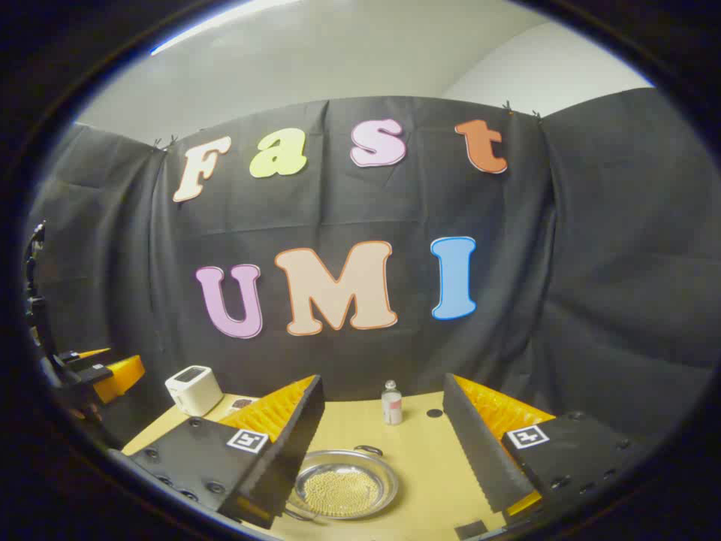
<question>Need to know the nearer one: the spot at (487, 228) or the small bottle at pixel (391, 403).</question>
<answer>the small bottle at pixel (391, 403)</answer>
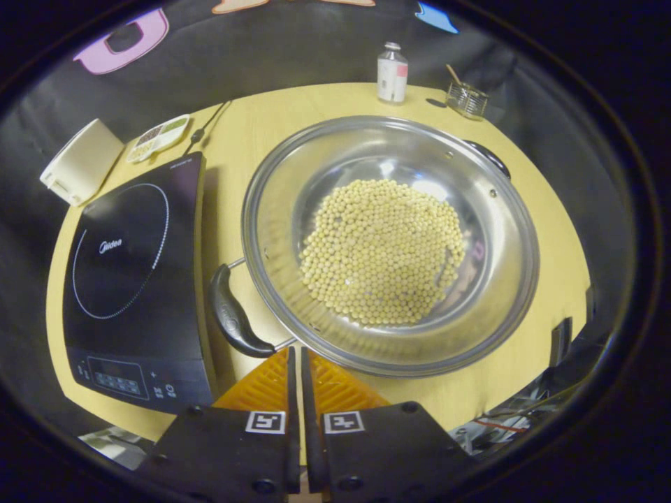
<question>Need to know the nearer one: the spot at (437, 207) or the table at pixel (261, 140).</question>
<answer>the spot at (437, 207)</answer>
